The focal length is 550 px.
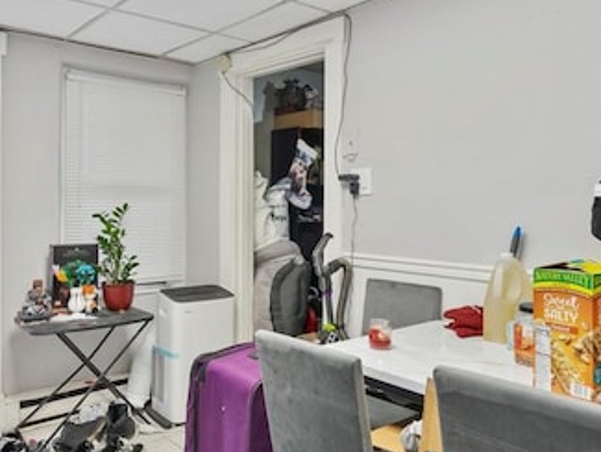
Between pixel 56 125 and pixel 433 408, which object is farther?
pixel 56 125

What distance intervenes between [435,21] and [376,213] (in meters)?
0.94

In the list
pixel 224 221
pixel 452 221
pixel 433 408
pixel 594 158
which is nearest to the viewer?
pixel 433 408

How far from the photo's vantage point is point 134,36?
3.23m

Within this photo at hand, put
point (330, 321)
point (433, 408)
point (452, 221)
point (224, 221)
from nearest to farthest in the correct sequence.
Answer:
1. point (433, 408)
2. point (452, 221)
3. point (330, 321)
4. point (224, 221)

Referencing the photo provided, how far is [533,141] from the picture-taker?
2222mm

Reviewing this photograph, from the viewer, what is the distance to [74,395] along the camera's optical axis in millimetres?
3470

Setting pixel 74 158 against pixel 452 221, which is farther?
pixel 74 158

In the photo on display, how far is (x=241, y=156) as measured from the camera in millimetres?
3611

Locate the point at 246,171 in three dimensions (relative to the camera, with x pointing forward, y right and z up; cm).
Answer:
(365, -37, 37)

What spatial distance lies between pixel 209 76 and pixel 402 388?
2873 millimetres

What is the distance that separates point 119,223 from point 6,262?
778 mm

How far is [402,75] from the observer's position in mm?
2659

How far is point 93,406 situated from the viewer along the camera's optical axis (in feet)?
11.4

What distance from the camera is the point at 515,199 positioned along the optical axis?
2274 millimetres

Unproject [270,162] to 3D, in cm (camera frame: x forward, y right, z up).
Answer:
(413, -24, 49)

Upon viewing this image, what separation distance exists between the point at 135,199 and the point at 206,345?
117cm

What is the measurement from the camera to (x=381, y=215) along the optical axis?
277 cm

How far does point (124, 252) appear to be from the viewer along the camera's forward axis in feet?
12.1

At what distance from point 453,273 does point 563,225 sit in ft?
1.61

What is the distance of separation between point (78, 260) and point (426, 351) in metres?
2.43

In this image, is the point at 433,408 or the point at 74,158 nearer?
the point at 433,408

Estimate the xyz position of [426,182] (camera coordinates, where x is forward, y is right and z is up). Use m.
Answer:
(2.58, 0.57, 0.20)
